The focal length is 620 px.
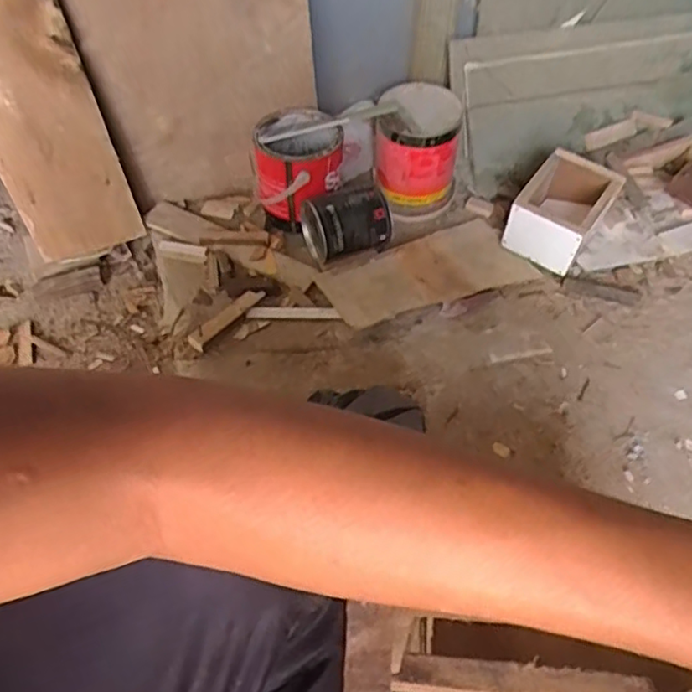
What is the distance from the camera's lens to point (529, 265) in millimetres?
1066

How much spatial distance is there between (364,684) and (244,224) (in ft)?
3.134

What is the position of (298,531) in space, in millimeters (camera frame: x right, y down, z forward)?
(-16, 64, 214)

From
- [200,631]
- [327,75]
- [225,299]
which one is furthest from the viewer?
[327,75]

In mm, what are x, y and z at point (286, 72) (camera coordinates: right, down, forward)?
(-103, -476, 1083)

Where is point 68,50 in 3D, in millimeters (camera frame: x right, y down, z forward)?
(-414, -440, 927)

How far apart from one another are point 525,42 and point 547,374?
64.4 centimetres

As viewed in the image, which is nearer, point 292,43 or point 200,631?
point 200,631

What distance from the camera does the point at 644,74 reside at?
120.2cm

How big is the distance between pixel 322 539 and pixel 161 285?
920mm

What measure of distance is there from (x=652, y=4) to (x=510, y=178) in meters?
0.426

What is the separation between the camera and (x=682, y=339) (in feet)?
3.176

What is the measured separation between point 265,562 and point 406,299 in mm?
804

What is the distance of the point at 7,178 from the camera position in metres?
0.974

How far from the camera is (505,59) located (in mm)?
1150

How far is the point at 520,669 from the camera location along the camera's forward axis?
450mm

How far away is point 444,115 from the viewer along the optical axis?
44.23 inches

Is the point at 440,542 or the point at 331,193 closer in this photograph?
the point at 440,542

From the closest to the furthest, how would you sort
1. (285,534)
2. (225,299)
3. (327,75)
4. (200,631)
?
(285,534) < (200,631) < (225,299) < (327,75)

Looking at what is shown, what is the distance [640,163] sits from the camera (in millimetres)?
1208

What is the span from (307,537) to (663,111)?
51.59 inches

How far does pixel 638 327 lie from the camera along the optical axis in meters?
0.981
